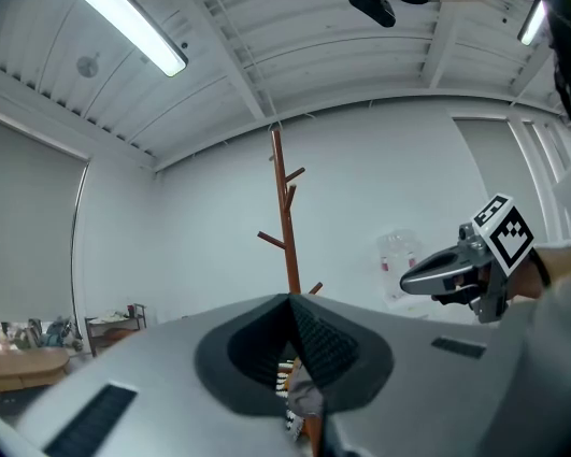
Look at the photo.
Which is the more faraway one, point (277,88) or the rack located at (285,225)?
point (277,88)
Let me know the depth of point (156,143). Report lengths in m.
1.76m
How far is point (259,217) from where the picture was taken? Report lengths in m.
1.59m
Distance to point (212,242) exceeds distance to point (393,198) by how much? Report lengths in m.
0.47m
